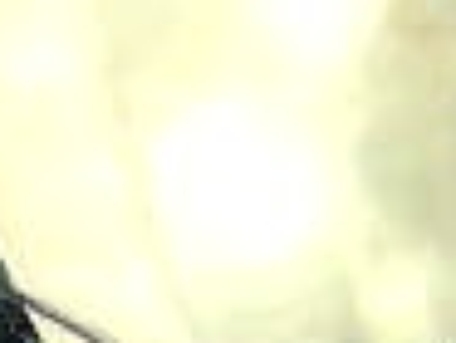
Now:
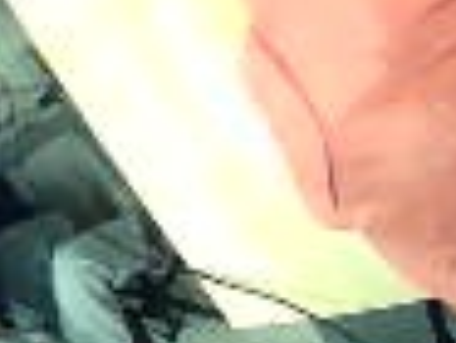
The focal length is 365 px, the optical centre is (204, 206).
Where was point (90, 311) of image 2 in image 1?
out of view
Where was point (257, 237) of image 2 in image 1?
[72, 242]
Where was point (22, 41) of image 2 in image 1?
out of view
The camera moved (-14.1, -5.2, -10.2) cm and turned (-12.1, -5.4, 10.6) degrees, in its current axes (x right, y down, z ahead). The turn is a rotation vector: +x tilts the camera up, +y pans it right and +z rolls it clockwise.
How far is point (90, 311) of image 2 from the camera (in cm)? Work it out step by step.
Match in image 1: out of view, so can't triangulate
Estimated depth ≈ 100.6 cm
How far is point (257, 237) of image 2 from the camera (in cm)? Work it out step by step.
Match in image 1: (72, 242)
Lens distortion: small
Without the rotation = (72, 242) rotated by (12.1, 5.4, -10.6) degrees = (112, 185)
Disparity in x = 112 − 257 = -145 px
Pixels from centre = 112 − 204 = -92 px
Depth = (focal length × move right − pixels from centre × move ahead) / disparity = (365 × (-14.1) − (-92) × (-10.2)) / (-145) = (-5146.5 − 938.4) / (-145) = -6084.9 / (-145) = 42.0 cm
